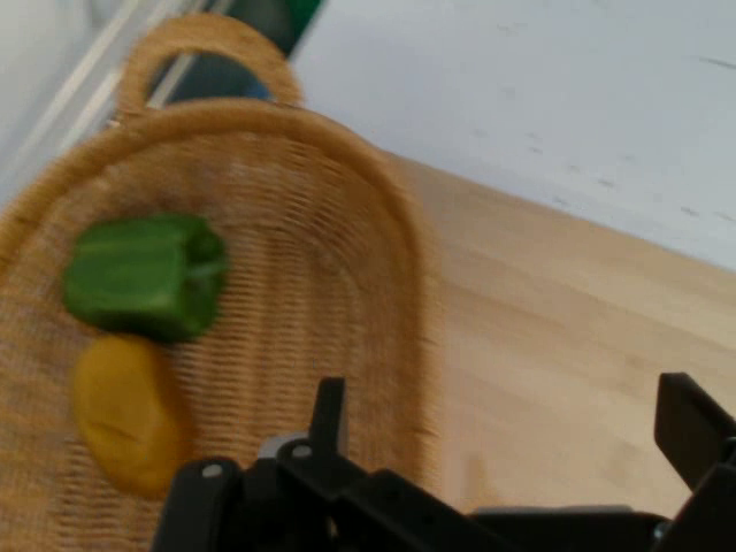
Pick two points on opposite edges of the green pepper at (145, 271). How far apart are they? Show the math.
Real span ≈ 6.7 cm
Edge pixels: (133, 333), (156, 215)
Span in the image = sqrt((156 - 133)^2 + (333 - 215)^2) = 120 px
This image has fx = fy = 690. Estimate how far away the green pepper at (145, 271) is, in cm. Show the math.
Depth = focal length * real span / span in the image = 690 * 6.7 / 120 = 38.5 cm
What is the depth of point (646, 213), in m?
0.440
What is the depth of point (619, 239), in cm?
43.4
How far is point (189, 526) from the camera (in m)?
0.106
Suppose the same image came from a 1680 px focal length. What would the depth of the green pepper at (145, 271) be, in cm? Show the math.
Depth = focal length * real span / span in the image = 1680 * 6.7 / 120 = 93.8 cm
